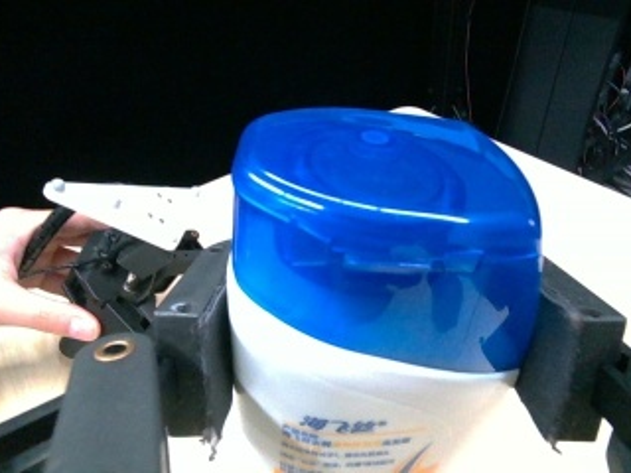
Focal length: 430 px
Which object lies further away from the lens, the spot at (113, 261) or the blue cap at (385, 231)?
a: the spot at (113, 261)
b: the blue cap at (385, 231)
a
I'd like to know the distance between the blue cap at (385, 231) and the spot at (385, 412).
a: 0.03 m
b: 0.02 m
a
the spot at (490, 351) vs the spot at (525, 71), which is further away
a: the spot at (525, 71)
b: the spot at (490, 351)
a
Work out which of the spot at (385, 412) and the spot at (186, 170) is closer to the camera.
a: the spot at (385, 412)
b: the spot at (186, 170)
a
